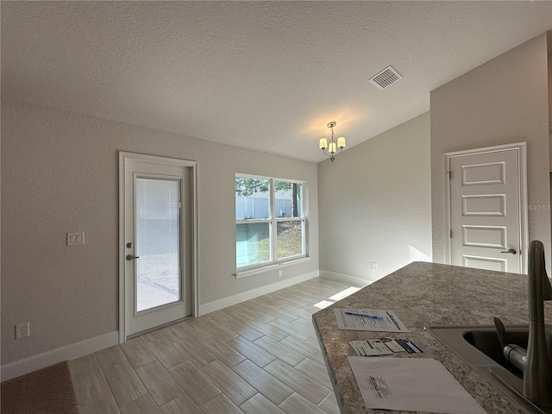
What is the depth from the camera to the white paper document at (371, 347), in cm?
75.1
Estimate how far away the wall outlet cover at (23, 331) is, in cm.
204.5
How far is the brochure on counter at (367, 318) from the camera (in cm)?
93.4
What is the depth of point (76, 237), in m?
2.297
